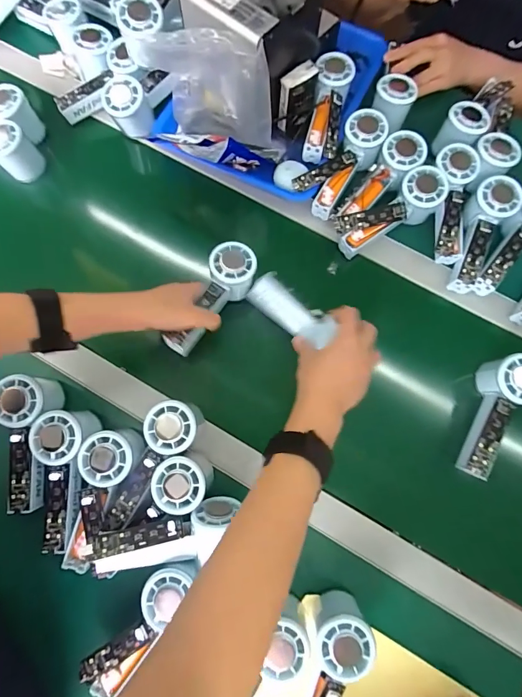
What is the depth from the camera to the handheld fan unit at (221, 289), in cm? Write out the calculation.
Opposite edges: (245, 244), (179, 355)
Actual size across the view ≈ 16.3 cm
Size in the image = sqrt((245 - 179)^2 + (355 - 244)^2) = 129 px
Focal length ≈ 370 px
Depth = focal length * actual size / size in the image = 370 * 16.3 / 129 = 46.8 cm
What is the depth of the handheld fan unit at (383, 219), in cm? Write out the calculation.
Opposite edges: (338, 249), (445, 177)
Actual size across the view ≈ 17.7 cm
Size in the image = sqrt((445 - 338)^2 + (249 - 177)^2) = 129 px
Depth = focal length * actual size / size in the image = 370 * 17.7 / 129 = 50.8 cm
